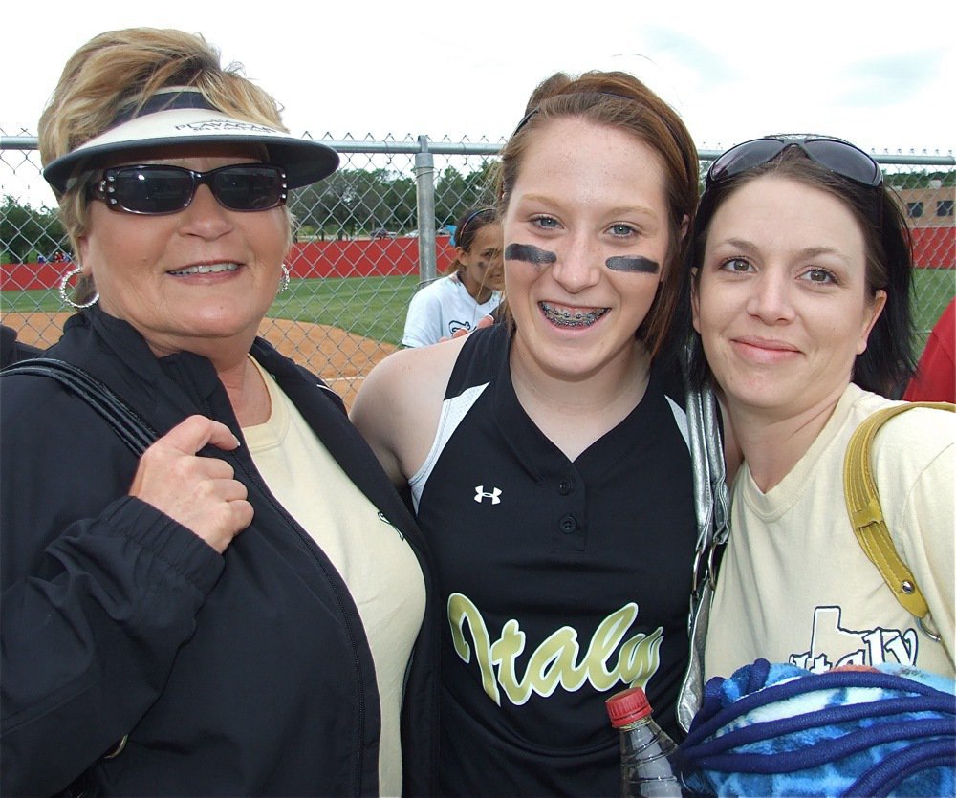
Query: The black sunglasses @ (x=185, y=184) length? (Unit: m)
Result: 0.139 m.
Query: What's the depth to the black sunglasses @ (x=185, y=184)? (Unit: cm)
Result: 74.3 cm.
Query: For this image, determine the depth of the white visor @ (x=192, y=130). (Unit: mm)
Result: 721 mm.
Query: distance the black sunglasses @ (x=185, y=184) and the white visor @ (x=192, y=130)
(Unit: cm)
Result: 4.1 cm.
